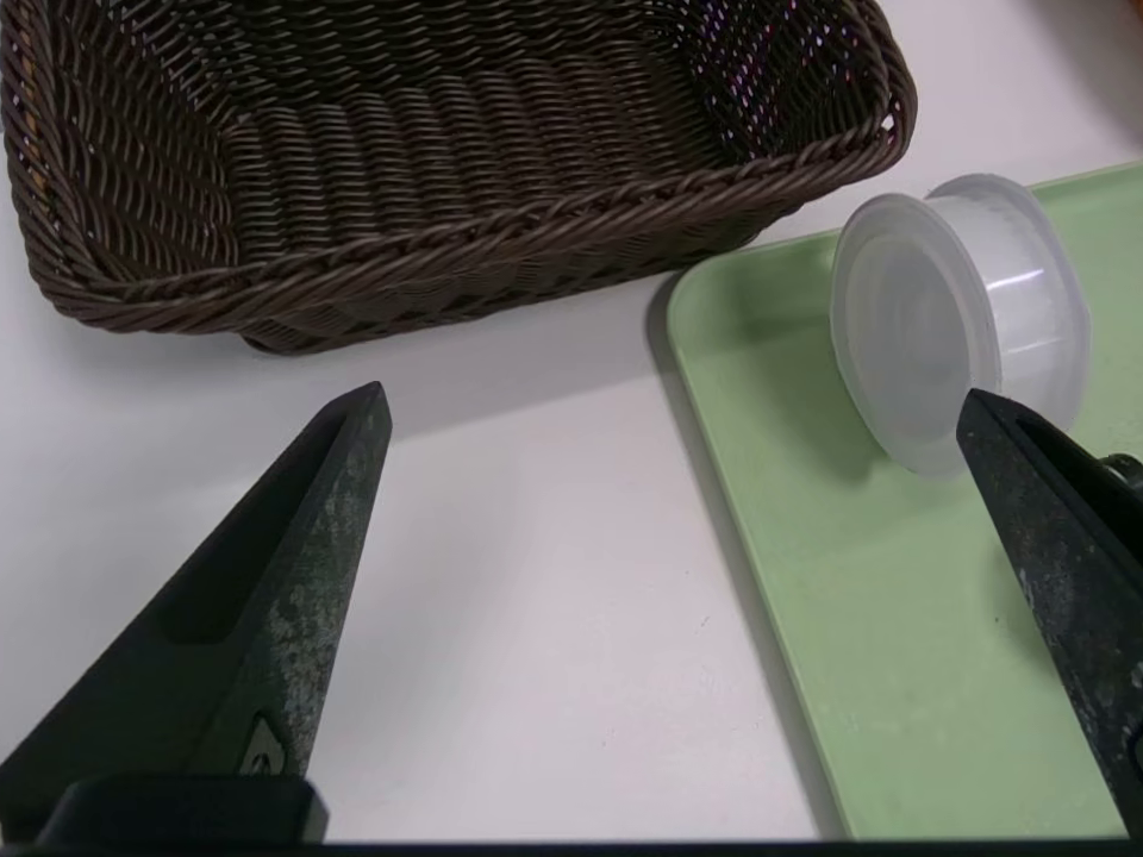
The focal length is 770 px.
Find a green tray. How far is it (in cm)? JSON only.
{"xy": [949, 739], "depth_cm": 28.1}
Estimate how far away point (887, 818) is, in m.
0.270
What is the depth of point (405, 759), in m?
0.275
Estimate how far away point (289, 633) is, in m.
0.083
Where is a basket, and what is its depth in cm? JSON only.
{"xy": [324, 174], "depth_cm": 35.3}
